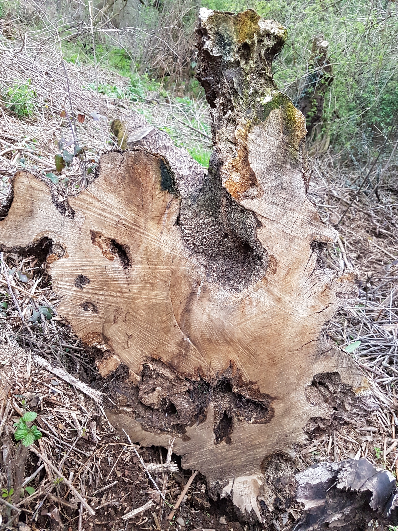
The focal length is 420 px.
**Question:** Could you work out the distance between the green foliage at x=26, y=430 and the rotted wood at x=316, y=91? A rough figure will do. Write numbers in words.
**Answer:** Two thousand two hundred eighty-four millimetres.

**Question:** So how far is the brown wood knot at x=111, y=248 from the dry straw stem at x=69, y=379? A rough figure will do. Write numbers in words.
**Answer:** Two hundred ninety-six millimetres.

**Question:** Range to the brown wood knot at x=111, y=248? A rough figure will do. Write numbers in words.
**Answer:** Eight hundred forty-nine millimetres.

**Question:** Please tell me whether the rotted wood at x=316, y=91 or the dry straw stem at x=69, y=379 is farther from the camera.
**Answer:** The rotted wood.

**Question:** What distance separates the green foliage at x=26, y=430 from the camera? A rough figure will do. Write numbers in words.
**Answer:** Seven hundred forty-one millimetres.

